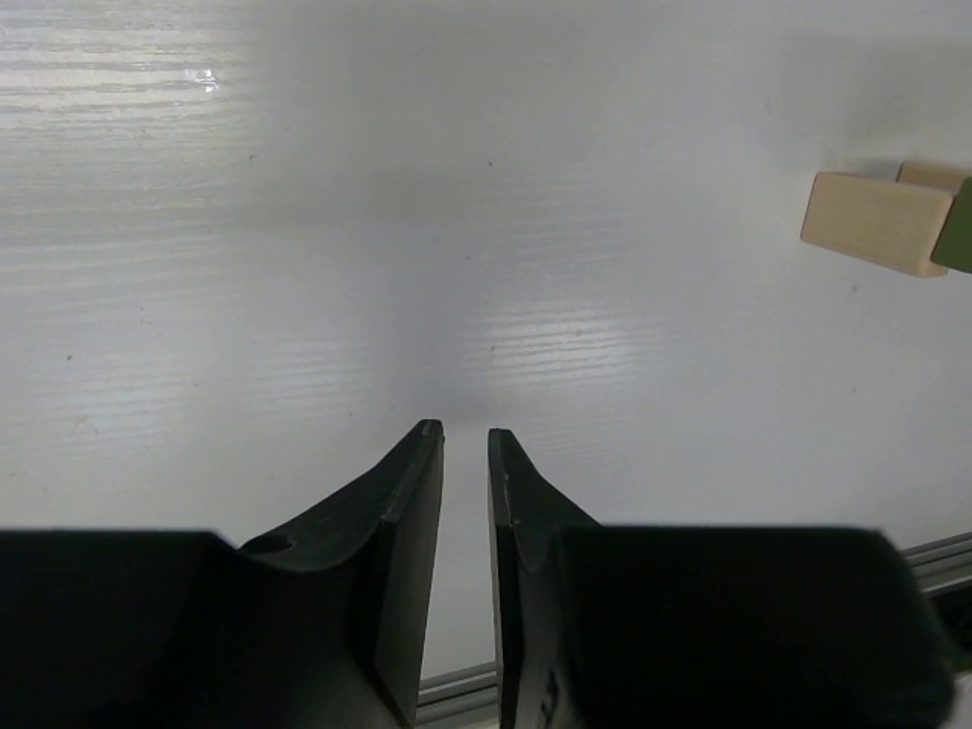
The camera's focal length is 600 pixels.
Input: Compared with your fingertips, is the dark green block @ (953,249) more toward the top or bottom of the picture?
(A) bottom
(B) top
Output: (B)
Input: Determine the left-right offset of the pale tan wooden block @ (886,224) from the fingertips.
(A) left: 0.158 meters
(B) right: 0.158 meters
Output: (B)
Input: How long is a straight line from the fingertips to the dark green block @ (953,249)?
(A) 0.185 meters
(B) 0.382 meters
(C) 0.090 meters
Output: (A)
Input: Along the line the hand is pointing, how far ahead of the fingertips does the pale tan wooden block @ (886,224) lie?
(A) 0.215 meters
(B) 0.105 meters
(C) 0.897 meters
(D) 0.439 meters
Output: (B)
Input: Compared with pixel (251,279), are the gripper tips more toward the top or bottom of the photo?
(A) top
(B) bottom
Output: (B)
